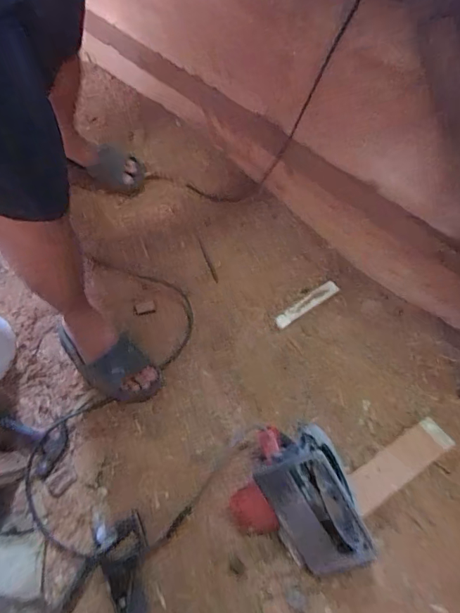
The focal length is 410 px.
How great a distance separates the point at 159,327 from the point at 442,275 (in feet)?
2.239

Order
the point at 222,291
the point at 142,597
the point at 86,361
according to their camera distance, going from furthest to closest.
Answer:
the point at 222,291 → the point at 86,361 → the point at 142,597

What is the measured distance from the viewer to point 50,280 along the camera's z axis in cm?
79.8

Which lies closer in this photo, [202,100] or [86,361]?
[86,361]

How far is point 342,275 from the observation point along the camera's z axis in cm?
107.1

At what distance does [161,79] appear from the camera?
3.857 feet

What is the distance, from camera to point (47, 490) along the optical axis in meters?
0.811

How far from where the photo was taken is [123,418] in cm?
88.8

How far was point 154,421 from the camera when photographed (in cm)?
89.8

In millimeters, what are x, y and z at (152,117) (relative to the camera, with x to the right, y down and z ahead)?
(-234, -568, 1245)

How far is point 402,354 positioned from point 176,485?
0.595m

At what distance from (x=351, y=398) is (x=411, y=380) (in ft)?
0.488

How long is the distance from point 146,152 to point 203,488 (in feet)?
3.064

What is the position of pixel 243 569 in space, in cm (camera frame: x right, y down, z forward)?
(2.6, 50.4, 79.3)

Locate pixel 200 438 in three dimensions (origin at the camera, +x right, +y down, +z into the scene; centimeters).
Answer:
(-6.3, 28.6, 89.9)

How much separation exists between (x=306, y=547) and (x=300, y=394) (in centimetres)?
32.3

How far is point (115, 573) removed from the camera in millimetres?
765

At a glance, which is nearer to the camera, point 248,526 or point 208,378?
point 248,526

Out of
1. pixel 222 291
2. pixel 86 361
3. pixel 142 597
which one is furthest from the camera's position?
pixel 222 291

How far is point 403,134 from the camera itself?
0.813 metres

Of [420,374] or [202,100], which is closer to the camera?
[420,374]

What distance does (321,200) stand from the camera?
104.8 centimetres

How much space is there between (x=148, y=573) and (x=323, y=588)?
0.332 metres
